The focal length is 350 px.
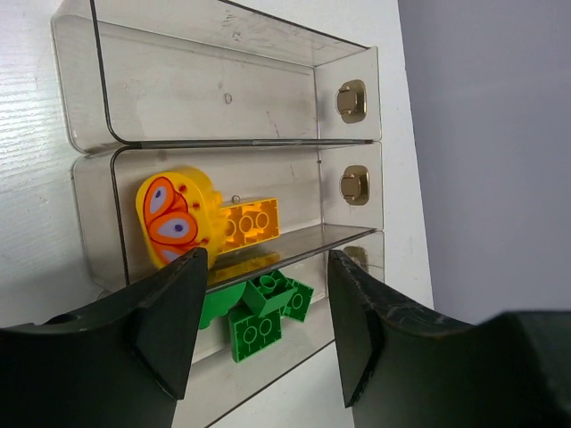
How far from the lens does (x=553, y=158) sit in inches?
18.00

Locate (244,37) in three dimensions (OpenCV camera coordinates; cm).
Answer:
(-2.4, -12.6, 24.5)

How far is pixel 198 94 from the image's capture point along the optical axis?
0.247 m

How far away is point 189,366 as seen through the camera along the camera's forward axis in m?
0.122

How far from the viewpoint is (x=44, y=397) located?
0.174 ft

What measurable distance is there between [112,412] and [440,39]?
57.5 cm

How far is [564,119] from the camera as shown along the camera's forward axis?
1.430 feet

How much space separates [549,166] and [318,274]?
36.1cm

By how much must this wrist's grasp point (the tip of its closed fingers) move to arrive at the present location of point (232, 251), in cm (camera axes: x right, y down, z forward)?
(-2.6, 0.6, 9.2)

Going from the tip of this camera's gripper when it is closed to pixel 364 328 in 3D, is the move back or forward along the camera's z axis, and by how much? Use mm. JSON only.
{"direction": "back", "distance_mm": 67}

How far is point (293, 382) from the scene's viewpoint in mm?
341

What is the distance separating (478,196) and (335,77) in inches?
13.57

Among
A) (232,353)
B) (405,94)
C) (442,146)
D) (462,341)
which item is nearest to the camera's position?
(462,341)

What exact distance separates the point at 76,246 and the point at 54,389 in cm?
16.3

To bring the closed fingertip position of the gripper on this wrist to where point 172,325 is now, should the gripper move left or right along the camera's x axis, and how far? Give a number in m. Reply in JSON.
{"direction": "left", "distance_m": 0.026}

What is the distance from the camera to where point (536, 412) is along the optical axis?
3.3cm

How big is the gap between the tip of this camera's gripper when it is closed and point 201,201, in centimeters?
6.2

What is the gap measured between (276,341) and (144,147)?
195 millimetres

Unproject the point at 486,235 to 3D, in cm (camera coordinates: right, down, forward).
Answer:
(32.8, 2.9, 54.9)

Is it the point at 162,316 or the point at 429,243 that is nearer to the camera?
the point at 162,316

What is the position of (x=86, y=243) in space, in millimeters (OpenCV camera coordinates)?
(-111, 15, 200)

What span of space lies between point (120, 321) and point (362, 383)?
58mm

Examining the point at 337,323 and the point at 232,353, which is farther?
the point at 232,353

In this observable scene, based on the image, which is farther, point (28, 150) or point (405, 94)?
point (405, 94)

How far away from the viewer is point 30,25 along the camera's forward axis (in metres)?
0.177

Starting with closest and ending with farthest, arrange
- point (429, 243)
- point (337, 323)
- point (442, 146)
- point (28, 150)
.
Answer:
1. point (337, 323)
2. point (28, 150)
3. point (442, 146)
4. point (429, 243)

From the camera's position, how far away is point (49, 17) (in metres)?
0.182
